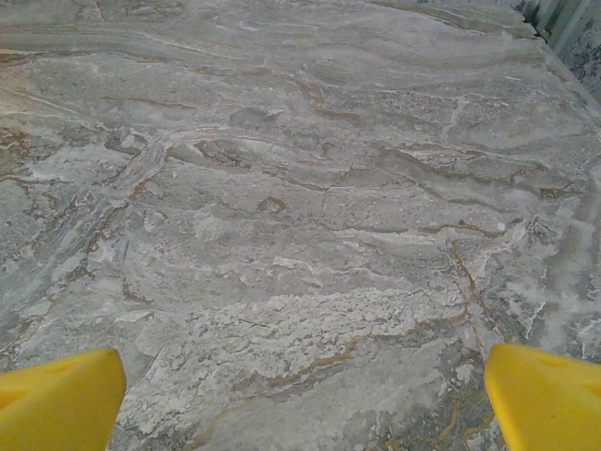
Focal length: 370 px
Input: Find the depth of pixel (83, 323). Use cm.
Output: 15.7 cm from the camera.
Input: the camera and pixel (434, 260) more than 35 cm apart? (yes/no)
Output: No.
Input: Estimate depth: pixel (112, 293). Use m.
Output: Around 0.166 m.
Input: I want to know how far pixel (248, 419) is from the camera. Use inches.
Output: Pixel (248, 419) sits about 5.4 in away.
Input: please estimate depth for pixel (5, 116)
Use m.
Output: Its depth is about 0.239 m.
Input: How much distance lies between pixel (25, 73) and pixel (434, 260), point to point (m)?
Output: I'd say 0.311 m.
